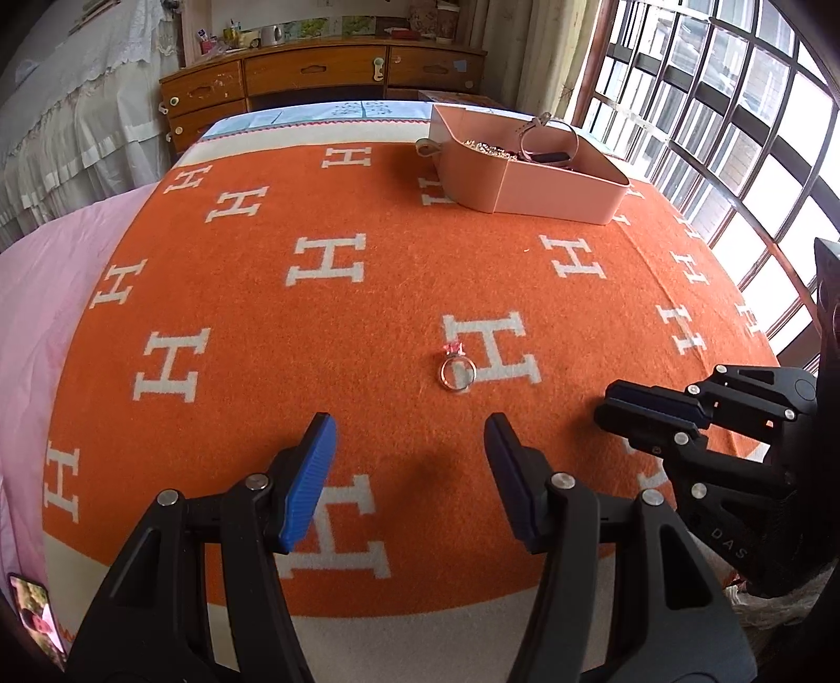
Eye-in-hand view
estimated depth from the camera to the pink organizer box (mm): 209
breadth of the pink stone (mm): 19
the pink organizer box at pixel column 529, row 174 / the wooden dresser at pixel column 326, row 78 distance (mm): 1048
